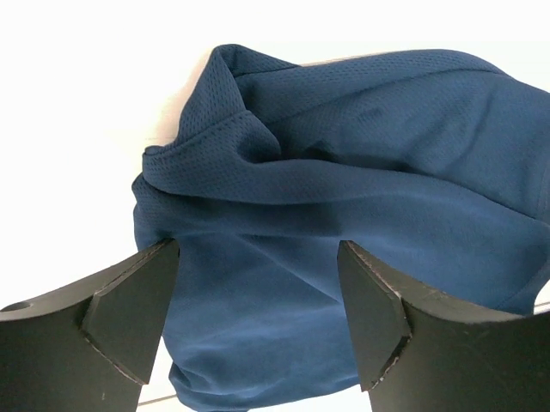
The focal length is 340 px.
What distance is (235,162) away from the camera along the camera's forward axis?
124mm

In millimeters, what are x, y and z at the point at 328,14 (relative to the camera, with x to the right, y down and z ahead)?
(21, -69, 119)

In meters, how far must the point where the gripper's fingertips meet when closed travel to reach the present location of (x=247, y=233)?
0.012

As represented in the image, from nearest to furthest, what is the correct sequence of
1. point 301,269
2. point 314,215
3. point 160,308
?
point 160,308 < point 314,215 < point 301,269

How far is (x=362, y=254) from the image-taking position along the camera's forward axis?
121mm

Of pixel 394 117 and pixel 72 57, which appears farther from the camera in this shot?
pixel 394 117

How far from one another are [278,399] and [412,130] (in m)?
0.224

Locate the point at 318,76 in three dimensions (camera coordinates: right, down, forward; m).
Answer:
(0.019, -0.049, 0.125)

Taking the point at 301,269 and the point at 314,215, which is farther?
the point at 301,269

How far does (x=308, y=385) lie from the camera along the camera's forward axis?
25.7 cm

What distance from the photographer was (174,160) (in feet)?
0.406

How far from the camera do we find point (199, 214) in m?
0.139

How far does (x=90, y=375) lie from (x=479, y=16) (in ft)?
0.595

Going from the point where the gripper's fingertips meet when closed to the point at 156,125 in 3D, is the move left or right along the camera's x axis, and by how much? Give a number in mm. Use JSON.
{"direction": "left", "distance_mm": 38}

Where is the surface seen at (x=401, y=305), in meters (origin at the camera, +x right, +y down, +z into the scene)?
(0.031, 0.023, 0.079)

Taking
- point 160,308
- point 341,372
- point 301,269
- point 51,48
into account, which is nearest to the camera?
point 51,48

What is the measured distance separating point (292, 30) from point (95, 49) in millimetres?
67

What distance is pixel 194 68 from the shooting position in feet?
0.394

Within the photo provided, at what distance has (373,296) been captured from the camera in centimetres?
9.9

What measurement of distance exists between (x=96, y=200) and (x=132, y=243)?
33 millimetres

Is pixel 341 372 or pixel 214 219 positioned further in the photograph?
pixel 341 372

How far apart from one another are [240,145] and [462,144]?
0.111 m

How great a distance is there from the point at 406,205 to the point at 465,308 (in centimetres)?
9.5

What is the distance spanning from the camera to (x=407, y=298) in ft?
0.268

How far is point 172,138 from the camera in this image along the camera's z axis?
5.42 inches

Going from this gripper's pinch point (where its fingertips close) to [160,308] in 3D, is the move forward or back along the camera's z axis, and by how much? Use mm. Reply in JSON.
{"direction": "back", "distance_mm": 20}

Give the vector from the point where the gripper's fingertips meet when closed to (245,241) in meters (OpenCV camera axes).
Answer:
(-0.006, -0.001, 0.014)
